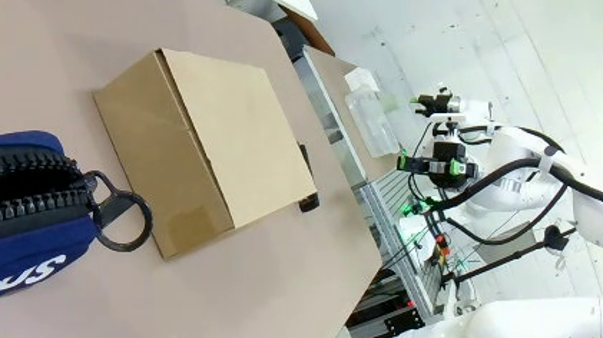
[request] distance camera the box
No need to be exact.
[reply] 459 millimetres
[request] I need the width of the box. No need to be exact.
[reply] 177 millimetres
